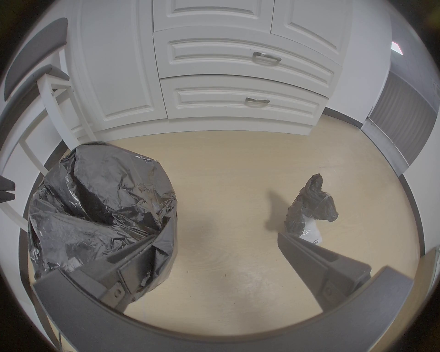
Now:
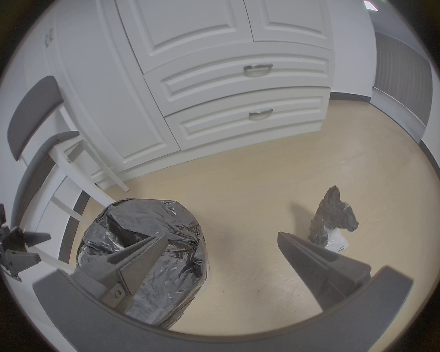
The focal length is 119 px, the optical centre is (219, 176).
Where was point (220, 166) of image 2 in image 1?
[205, 143]
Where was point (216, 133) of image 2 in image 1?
[208, 109]
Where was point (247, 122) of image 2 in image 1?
[241, 106]
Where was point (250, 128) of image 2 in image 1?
[243, 114]
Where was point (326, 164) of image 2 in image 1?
[307, 165]
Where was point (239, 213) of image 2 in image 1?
[216, 191]
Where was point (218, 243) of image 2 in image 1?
[189, 217]
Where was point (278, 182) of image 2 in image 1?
[259, 168]
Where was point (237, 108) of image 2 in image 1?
[235, 89]
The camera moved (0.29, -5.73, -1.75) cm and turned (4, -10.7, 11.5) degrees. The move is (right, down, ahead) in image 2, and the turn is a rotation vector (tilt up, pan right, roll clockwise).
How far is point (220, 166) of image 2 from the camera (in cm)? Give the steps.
In image 1: (205, 143)
Lens distortion: small
Without the rotation = (205, 143) rotated by (-4, 10.7, -11.5) degrees = (222, 153)
Shift in y = 153 − 166 = -13 px
Pixels from centre = 153 − 176 = -23 px
Depth = (focal length × move down − pixels from centre × move ahead) / shift = (119 × (-5.73) − (-23) × (-1.75)) / (-13) = (-681.87 − 40.25) / (-13) = -722.12 / (-13) = 55.5 cm
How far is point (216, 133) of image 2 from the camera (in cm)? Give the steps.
In image 1: (208, 109)
Lens distortion: too large to triangulate
Depth by eye ≈ 51.9 cm
